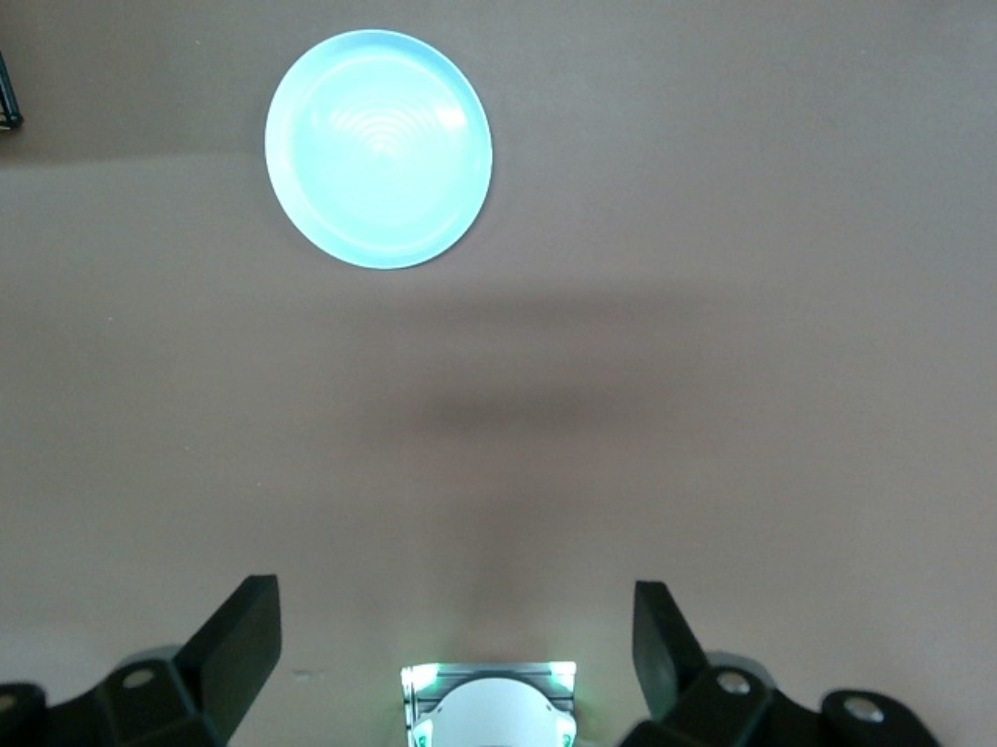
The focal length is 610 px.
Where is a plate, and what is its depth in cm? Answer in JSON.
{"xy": [379, 139], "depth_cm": 50.2}
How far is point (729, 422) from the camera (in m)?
0.59
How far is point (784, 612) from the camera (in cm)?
66.3
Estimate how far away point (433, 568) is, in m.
0.64
